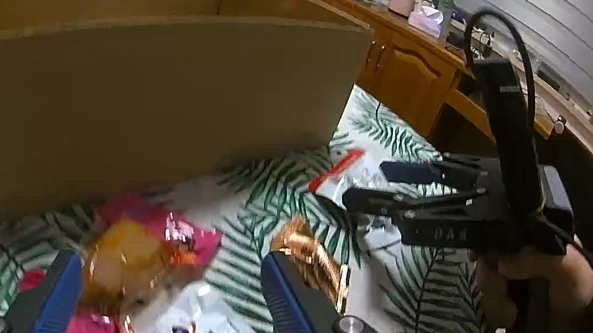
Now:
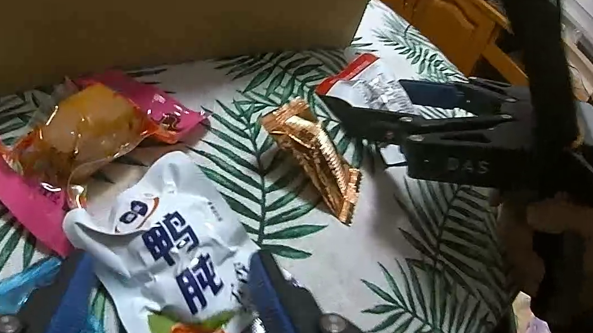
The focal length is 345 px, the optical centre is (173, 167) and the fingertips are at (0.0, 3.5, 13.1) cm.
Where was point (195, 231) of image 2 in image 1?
out of view
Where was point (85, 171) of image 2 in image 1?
[129, 302]
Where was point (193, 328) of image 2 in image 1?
out of view
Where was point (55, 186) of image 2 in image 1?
[103, 316]
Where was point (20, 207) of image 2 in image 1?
out of view
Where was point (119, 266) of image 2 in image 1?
out of view
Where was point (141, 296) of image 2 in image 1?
out of view
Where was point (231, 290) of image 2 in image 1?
out of view
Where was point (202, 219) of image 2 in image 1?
out of view
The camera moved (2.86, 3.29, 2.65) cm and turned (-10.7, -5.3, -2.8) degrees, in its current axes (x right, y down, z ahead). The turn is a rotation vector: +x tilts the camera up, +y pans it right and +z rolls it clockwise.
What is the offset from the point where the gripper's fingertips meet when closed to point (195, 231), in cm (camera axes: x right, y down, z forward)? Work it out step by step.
In image 1: out of view, so can't triangulate
Depth by eye ≈ 12.5 cm
Right of the camera = (x − centre x) × depth / focal length = (195 − 173) × 12.5 / 345 = 0.8 cm
Down from the camera = (y − centre y) × depth / focal length = (231 − 167) × 12.5 / 345 = 2.3 cm
Offset = (right, down, depth) − fingertips = (0.8, 2.3, 12.5) − (0.0, 3.5, 13.1) = (0.8, -1.2, -0.6) cm
If I closed now, would that point be between the fingertips? maybe
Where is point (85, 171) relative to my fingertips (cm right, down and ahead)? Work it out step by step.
In image 1: (129, 302)
Lens distortion: small
Without the rotation = (129, 302) rotated by (10.7, 5.3, 2.8) degrees = (158, 230)
Parallax in x = 158 − 85 = 73 px
Pixels from centre = 158 − 173 = -15 px
Depth = (focal length × move right − pixels from centre × move ahead) / parallax = (345 × 2.86 − (-15) × 2.65) / 73 = (986.7 − (-39.75)) / 73 = 1026.45 / 73 = 14.1 cm
Right of the camera = (x − centre x) × depth / focal length = (85 − 173) × 14.1 / 345 = -3.6 cm
Down from the camera = (y − centre y) × depth / focal length = (171 − 167) × 14.1 / 345 = 0.2 cm
Offset = (right, down, depth) − fingertips = (-3.6, 0.2, 14.1) − (0.0, 3.5, 13.1) = (-3.6, -3.3, 1.0) cm
If I closed now, would that point be between the fingertips? no
